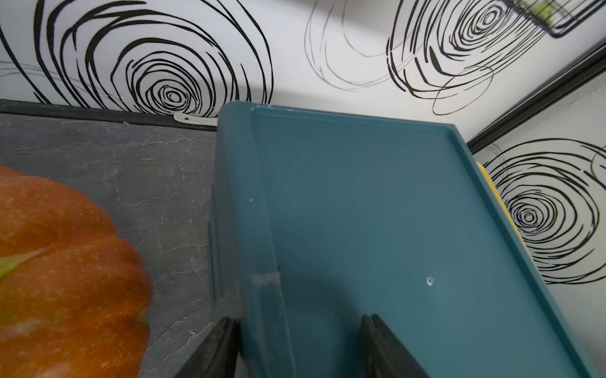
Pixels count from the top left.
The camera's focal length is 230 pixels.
[request] which one closer to camera, the spot at pixel (294, 267) or the spot at pixel (539, 288)?
A: the spot at pixel (539, 288)
B: the spot at pixel (294, 267)
[reply] B
[request] What's the additional depth of the spot at pixel (83, 23) compared with the spot at pixel (534, 362)?
A: 85.0 centimetres
B: 25.3 centimetres
C: 13.8 centimetres
D: 46.4 centimetres
[reply] C
[request] I want to know how far the spot at pixel (296, 250) is from the camera.
A: 6.2 centimetres
B: 9.7 centimetres
[reply] B
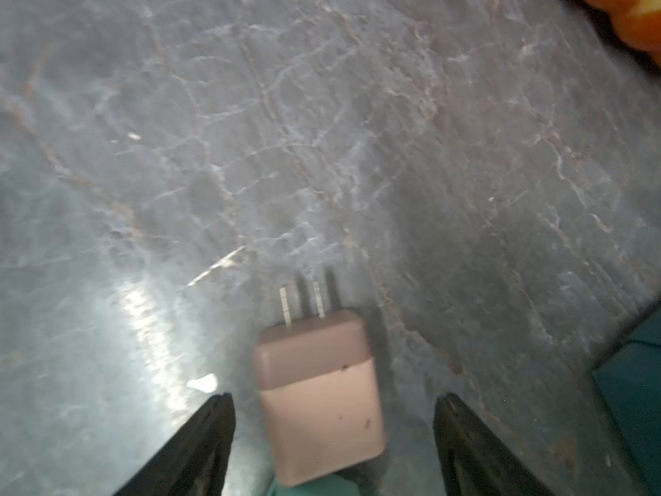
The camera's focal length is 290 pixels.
[request] which one closer to camera, the spot at pixel (12, 396) or the spot at pixel (610, 341)?
A: the spot at pixel (12, 396)
B: the spot at pixel (610, 341)
[reply] A
[request] I want to know how far the spot at pixel (25, 171) is from the camera.
A: 18.9 centimetres
B: 11.2 centimetres
[reply] B
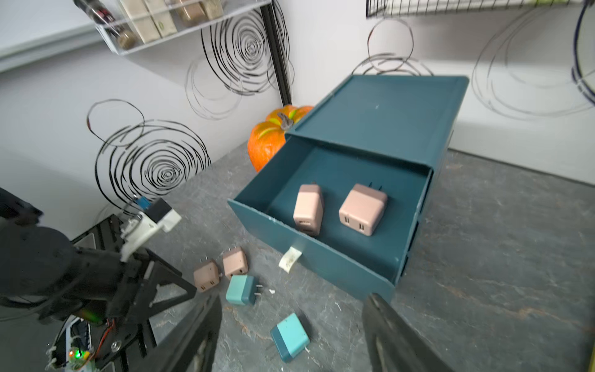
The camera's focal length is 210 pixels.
[request] which one closer to camera, the spot at pixel (231, 305) or the spot at pixel (330, 49)?
A: the spot at pixel (330, 49)
B: the spot at pixel (231, 305)
[reply] B
[request] I want to know how far the spot at pixel (393, 219) is from the camera.
A: 13.8 centimetres
B: 7.8 centimetres
C: 24.3 centimetres
D: 42.9 centimetres
[reply] C
